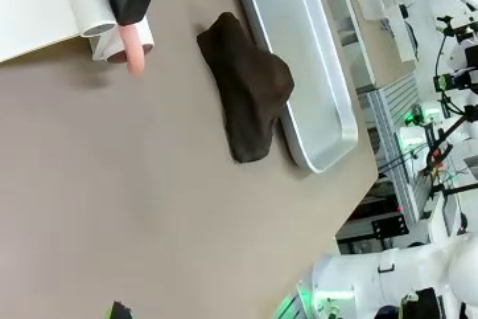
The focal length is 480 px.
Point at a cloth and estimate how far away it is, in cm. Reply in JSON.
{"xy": [252, 80], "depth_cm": 55.6}
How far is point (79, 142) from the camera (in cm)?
37.7
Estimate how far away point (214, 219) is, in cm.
50.9
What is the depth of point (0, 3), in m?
0.302
